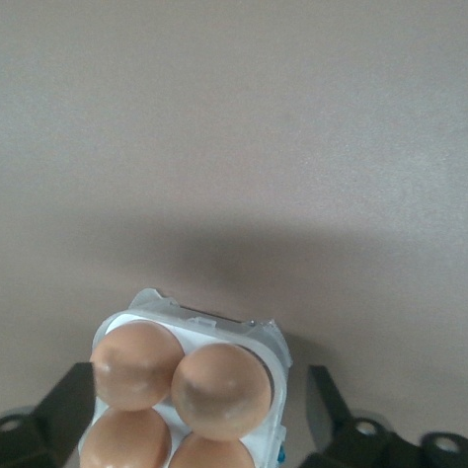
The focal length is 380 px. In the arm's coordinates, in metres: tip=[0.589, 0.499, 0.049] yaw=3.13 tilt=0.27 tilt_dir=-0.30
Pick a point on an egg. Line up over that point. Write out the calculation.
Egg: pixel (219, 391)
Spot straight below the gripper: (204, 377)
Offset right in the picture ≈ 0.008 m
Offset up in the picture ≈ -0.005 m
Picture right, in the arm's axes = (cos(yaw), sin(yaw)) = (cos(3.13), sin(3.13)) = (-1.000, 0.012)
Picture up, in the arm's axes = (-sin(yaw), cos(yaw)) = (-0.012, -1.000)
Move = offset right · picture right + offset up · picture up = 0.008 · (-1.000, 0.012) + (-0.005) · (-0.012, -1.000) = (-0.008, 0.005) m
Goal = tip + move = (0.589, 0.499) + (-0.008, 0.005) = (0.581, 0.504) m
Length of the move = √((-0.008)² + 0.005²) = 0.009 m
Lined up before moving (within 0.02 m)? 0.009 < 0.02, so yes
